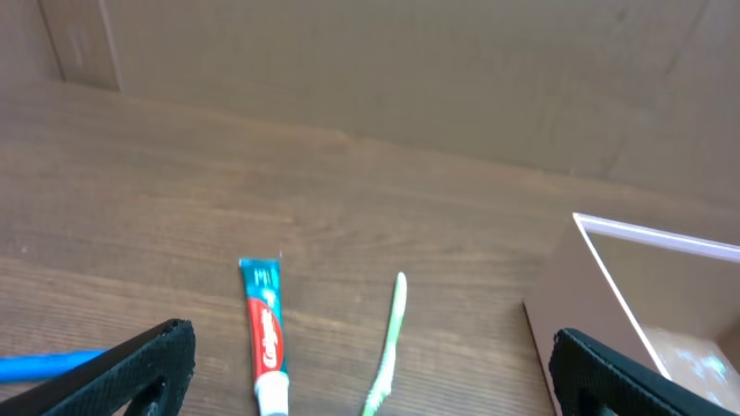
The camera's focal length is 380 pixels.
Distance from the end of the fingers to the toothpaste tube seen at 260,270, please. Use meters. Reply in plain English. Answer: The separation between the fingertips and the toothpaste tube seen at 260,270 measures 0.242 m.
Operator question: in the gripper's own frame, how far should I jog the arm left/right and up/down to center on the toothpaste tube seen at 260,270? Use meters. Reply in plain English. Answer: In gripper coordinates, pointing the fingers straight at the toothpaste tube seen at 260,270 calls for a shift of 0.093 m to the left and 0.115 m down.
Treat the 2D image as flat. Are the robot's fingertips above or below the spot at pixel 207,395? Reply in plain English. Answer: The robot's fingertips appear above the spot at pixel 207,395 in the 2D image.
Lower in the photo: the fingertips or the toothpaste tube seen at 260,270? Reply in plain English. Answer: In the photo, the fingertips appear lower than the toothpaste tube seen at 260,270.
